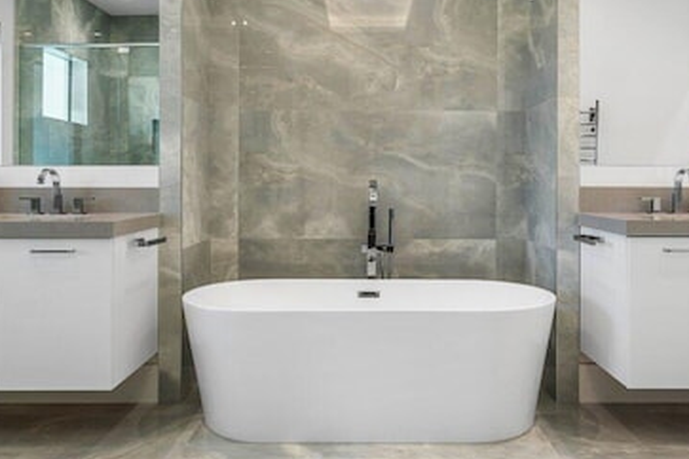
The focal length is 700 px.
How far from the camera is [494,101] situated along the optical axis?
12.5 ft

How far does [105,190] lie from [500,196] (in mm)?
2047

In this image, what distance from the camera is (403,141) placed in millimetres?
3840

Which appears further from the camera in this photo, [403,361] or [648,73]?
[648,73]

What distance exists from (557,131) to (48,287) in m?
2.29

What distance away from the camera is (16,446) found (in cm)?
291

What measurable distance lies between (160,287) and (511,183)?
1.91m

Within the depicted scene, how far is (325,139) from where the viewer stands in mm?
3854

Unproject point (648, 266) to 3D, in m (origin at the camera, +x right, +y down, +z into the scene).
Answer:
(1.21, 0.15, 2.74)

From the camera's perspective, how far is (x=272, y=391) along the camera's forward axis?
2850mm

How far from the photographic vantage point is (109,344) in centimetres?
282

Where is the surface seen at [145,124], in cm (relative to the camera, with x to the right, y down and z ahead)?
(-95, -51, 340)

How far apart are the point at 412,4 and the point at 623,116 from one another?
1.27 meters

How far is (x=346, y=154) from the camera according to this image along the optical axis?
3856mm

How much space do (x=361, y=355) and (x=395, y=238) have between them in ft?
3.85

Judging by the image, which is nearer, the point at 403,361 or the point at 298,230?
the point at 403,361

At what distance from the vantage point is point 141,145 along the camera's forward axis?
11.2 feet

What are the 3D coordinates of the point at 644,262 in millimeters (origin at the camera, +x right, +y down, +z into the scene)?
(1195, 131, 2745)

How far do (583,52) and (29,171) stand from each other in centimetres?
274

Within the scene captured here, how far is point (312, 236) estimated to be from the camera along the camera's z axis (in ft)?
12.8
